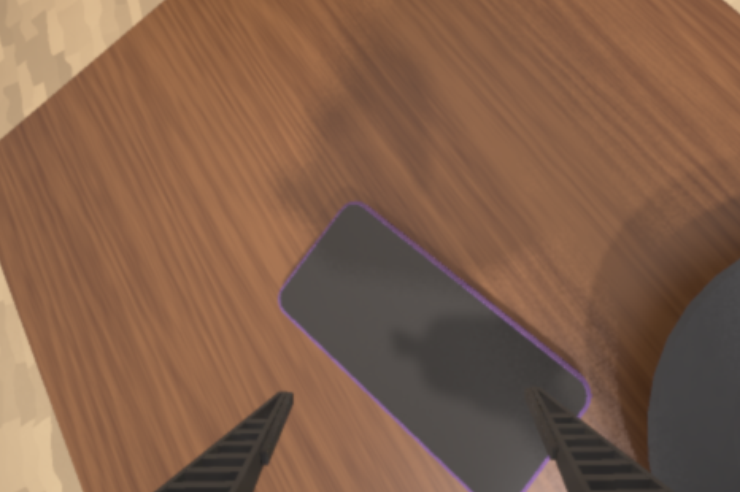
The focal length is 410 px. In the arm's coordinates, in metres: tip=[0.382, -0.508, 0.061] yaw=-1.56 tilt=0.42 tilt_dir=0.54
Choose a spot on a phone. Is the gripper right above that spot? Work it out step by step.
Phone: pixel (431, 353)
Where the gripper would land: (437, 356)
Error right in the picture ~ -0.003 m
Error up in the picture ~ 0.001 m
Picture right, in the arm's axes = (cos(yaw), sin(yaw)) = (cos(-1.56), sin(-1.56)) = (0.011, -1.000)
Picture up, in the arm's axes = (-sin(yaw), cos(yaw)) = (1.000, 0.011)
Move = error right * picture right + error up * picture up = -0.003 * (0.011, -1.000) + 0.001 * (1.000, 0.011) = (0.001, 0.003) m
Target = tip + move = (0.382, -0.508) + (0.001, 0.003) = (0.383, -0.505) m
Distance to move = sqrt(0.001**2 + 0.003**2) = 0.003 m
Lined up (within 0.02 m)? 0.003 < 0.02, so yes
